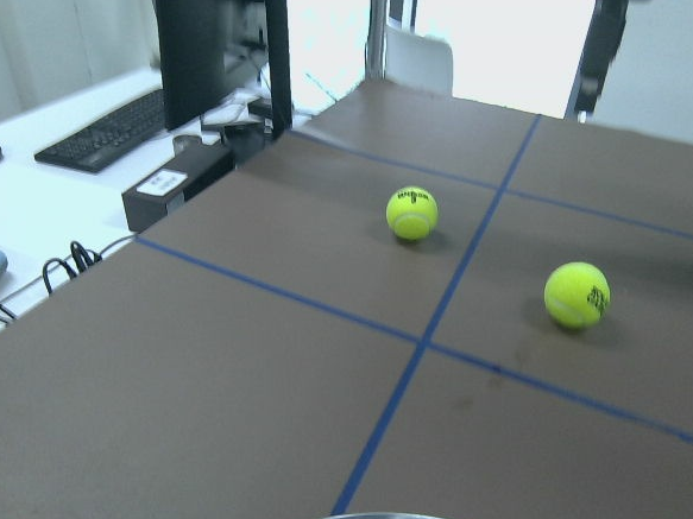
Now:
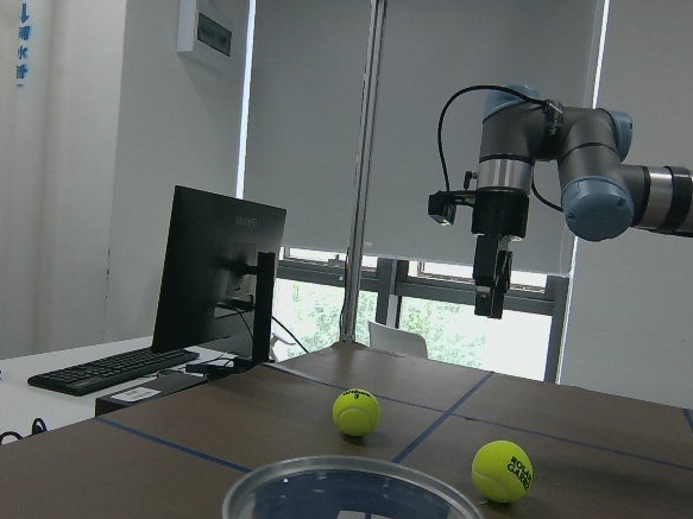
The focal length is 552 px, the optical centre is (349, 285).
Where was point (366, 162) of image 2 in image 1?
out of view
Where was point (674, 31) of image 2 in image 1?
out of view
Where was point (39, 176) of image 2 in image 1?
out of view
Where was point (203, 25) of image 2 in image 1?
out of view
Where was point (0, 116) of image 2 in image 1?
out of view
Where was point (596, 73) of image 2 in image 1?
out of view
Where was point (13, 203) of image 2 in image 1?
out of view
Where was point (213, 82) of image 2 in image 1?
out of view
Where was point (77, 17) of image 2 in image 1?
out of view
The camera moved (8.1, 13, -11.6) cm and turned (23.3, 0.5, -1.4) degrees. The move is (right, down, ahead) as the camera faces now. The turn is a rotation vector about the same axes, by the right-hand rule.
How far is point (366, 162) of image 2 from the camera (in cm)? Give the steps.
Same point in image 1: out of view, so can't triangulate
Depth by eye ≈ 143.6 cm
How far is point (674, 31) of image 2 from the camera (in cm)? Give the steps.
Same point in image 1: out of view, so can't triangulate
Depth by eye ≈ 214.0 cm
